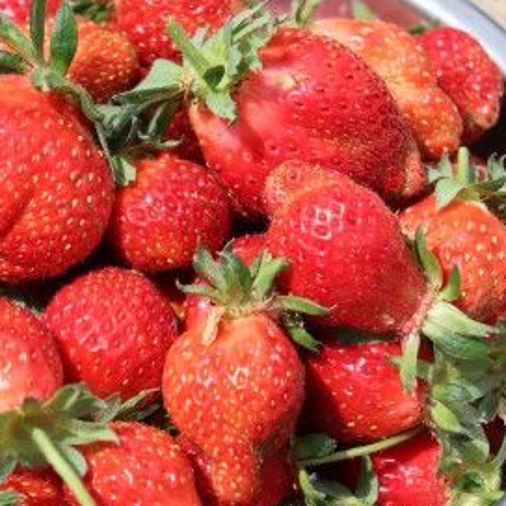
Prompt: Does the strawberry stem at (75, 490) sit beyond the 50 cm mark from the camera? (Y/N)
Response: N

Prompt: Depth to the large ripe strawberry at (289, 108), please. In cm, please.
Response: The z-distance from the camera to the large ripe strawberry at (289, 108) is 43.7 cm.

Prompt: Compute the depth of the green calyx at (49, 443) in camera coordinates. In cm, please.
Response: From the viewpoint of this photo, the green calyx at (49, 443) is 40.9 cm away.

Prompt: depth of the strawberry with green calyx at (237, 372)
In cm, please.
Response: The strawberry with green calyx at (237, 372) has a depth from the camera of 41.7 cm.

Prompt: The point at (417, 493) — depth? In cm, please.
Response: The camera is separated from the point at (417, 493) by 44.7 cm.

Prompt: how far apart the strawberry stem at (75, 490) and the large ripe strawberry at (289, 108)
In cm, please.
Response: Measured point to point, the strawberry stem at (75, 490) and the large ripe strawberry at (289, 108) are 9.0 cm apart.

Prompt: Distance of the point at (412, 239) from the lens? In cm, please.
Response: The point at (412, 239) lies at roughly 44.4 cm from the camera.

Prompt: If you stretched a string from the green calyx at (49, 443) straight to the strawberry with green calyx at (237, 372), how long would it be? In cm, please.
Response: The direct distance between the green calyx at (49, 443) and the strawberry with green calyx at (237, 372) works out to 3.8 cm.

